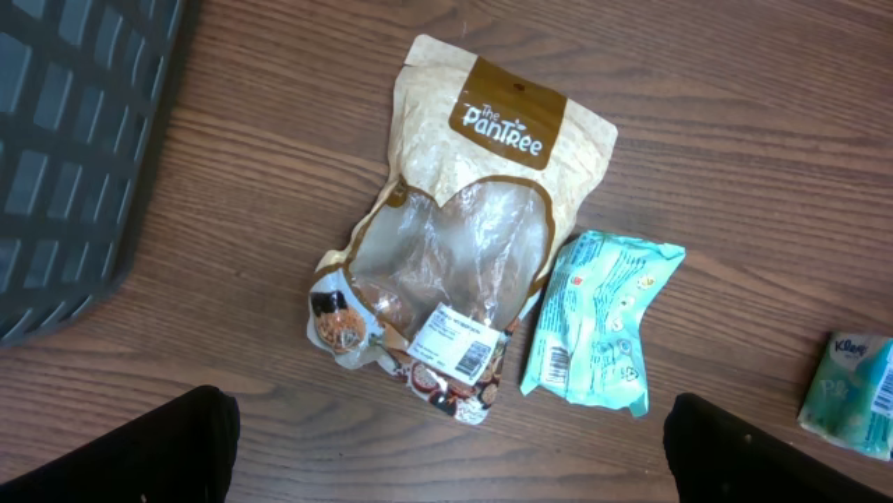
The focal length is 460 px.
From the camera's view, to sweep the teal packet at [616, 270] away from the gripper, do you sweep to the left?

no

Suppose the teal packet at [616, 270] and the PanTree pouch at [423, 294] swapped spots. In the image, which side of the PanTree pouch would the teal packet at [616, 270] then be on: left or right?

left

